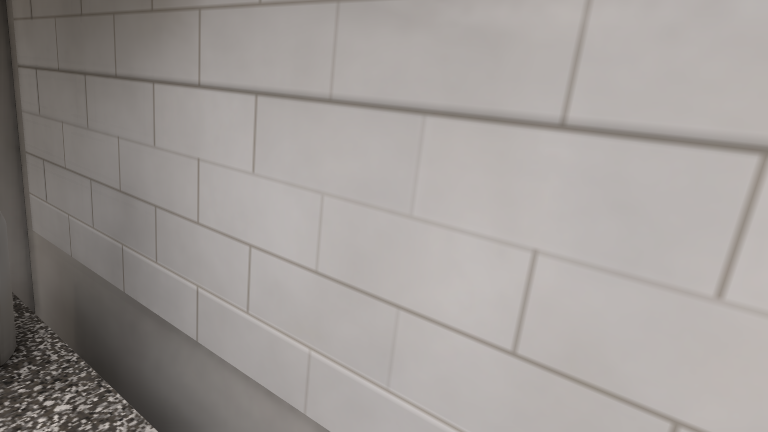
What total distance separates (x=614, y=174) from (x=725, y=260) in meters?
0.079

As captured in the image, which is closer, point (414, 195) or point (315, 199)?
point (414, 195)

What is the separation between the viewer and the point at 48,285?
1.101 m

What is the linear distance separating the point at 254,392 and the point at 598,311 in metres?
0.523

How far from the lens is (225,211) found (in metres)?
0.530

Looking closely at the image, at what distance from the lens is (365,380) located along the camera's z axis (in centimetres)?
43.1

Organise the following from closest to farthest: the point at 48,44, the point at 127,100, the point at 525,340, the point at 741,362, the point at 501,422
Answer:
the point at 741,362
the point at 525,340
the point at 501,422
the point at 127,100
the point at 48,44

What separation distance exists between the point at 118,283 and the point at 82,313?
368 mm

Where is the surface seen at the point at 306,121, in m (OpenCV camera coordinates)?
(-0.079, -0.097, 0.430)

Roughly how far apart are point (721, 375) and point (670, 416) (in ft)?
0.142

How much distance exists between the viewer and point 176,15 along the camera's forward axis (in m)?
0.533

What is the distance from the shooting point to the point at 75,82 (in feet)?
2.388

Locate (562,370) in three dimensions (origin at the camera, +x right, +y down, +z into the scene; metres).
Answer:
(0.134, 0.116, 0.315)

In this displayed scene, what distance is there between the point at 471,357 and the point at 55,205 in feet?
2.991

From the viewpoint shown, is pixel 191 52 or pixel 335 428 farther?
pixel 191 52

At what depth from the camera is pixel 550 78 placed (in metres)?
0.292

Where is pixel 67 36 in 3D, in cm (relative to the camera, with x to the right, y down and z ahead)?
(-54.4, -30.9, 72.1)

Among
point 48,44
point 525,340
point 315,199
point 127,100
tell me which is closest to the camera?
point 525,340

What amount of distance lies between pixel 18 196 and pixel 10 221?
69mm

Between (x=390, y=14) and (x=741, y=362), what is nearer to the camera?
(x=741, y=362)

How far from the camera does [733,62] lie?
23.7cm

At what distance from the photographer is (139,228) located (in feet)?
2.186

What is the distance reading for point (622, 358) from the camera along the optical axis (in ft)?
0.952
